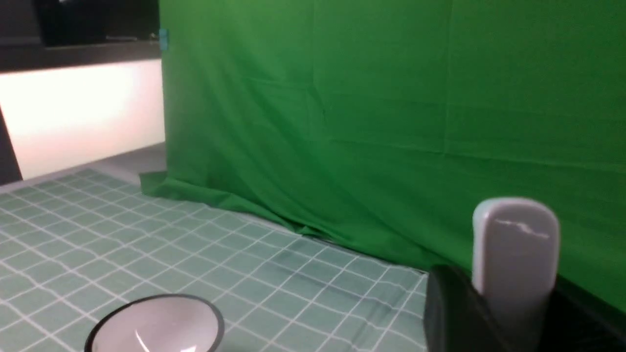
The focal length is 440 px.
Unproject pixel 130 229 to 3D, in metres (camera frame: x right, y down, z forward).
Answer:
(-0.285, 0.067, 0.664)

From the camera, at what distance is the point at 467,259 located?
552 mm

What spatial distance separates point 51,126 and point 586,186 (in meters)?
1.619

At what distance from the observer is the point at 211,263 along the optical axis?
58.4 centimetres

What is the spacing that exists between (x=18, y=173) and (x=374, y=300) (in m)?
1.278

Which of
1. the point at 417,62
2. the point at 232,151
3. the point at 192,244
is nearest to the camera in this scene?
the point at 417,62

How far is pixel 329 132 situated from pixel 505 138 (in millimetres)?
229

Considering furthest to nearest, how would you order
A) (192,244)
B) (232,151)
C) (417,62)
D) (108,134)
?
(108,134) > (232,151) > (192,244) > (417,62)

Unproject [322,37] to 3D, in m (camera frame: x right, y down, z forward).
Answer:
(0.000, -0.194, 0.588)

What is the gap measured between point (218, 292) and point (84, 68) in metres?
1.463

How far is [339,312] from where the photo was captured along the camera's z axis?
499mm

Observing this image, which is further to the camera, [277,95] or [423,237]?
[277,95]

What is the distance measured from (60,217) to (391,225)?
50.7cm

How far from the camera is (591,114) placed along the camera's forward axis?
45.6 centimetres

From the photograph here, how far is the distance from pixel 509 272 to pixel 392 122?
47.9 centimetres

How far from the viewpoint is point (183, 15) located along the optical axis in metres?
0.710

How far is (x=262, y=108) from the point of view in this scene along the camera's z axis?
0.669 m

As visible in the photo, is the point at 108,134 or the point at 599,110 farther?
the point at 108,134

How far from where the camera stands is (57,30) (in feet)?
2.499

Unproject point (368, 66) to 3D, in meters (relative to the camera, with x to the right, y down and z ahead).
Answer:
(0.059, -0.150, 0.565)

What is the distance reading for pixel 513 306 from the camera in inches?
3.97

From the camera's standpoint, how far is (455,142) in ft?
1.754

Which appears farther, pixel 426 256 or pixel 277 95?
pixel 277 95
